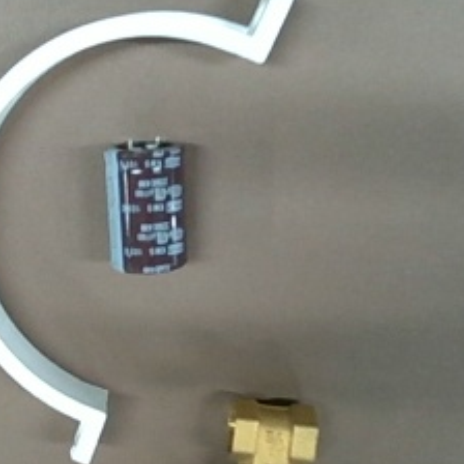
Is the measured width of the electrolytic capacitor below 50 millimeters?
Yes
Left or right: in which direction does the electrolytic capacitor need to move to be horizontally centred, with the camera kept still?
Right
